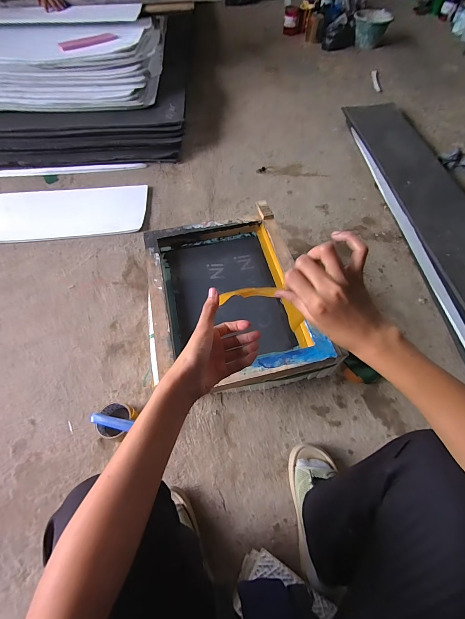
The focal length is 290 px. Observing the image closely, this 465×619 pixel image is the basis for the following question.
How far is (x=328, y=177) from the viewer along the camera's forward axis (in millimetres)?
1216

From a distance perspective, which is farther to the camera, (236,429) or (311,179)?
(311,179)

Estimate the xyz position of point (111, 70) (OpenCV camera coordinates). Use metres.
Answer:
(-0.532, -1.053, 1.290)

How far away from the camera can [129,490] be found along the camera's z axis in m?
0.259

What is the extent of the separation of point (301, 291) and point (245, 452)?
0.523 meters

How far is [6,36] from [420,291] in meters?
2.030

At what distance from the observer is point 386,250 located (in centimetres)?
99.8

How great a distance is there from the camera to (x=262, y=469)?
66.1cm

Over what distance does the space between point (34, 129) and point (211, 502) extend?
1.604 m

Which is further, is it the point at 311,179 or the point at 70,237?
the point at 311,179

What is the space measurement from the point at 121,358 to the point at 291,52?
7.344ft

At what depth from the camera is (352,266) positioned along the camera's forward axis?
0.295m

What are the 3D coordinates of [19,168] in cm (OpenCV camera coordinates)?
(-89.9, -59.3, 123.5)

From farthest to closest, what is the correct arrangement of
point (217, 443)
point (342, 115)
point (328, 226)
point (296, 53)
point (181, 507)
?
point (296, 53) > point (342, 115) > point (328, 226) > point (217, 443) > point (181, 507)

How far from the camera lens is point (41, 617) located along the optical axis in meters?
0.210

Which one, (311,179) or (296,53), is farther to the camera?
(296,53)

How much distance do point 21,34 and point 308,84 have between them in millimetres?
1438

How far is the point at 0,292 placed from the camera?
0.918 m

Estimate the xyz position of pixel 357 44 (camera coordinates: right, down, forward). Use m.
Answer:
(0.807, -1.719, 1.896)

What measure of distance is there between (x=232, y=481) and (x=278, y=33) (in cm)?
279.1

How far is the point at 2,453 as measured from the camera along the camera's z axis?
2.216 feet

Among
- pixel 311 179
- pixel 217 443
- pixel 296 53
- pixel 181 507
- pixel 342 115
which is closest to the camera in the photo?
pixel 181 507

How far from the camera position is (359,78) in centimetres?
168.4
